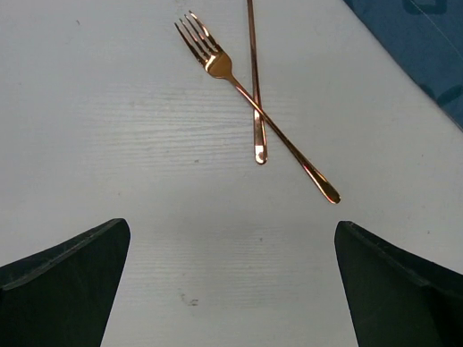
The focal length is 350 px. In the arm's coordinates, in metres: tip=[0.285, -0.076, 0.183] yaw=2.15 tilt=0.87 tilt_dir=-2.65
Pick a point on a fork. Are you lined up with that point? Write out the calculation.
Fork: at (201, 43)
Where the gripper would land if it went straight down: (218, 201)
Offset right in the image ≈ -0.016 m
Offset up in the image ≈ 0.140 m
Image right, in the arm's axes = (cos(yaw), sin(yaw)) = (cos(2.15), sin(2.15)) = (-0.547, 0.837)
Image up, in the arm's axes = (-sin(yaw), cos(yaw)) = (-0.837, -0.547)
Move = offset right × image right + offset up × image up = -0.016 × (-0.547, 0.837) + 0.140 × (-0.837, -0.547) = (-0.108, -0.090) m
Goal = tip + move = (0.285, -0.076) + (-0.108, -0.090) = (0.177, -0.166) m
Length of the move = √((-0.108)² + (-0.090)²) = 0.141 m
Lined up (within 0.02 m)? 0.141 ≥ 0.02, so no
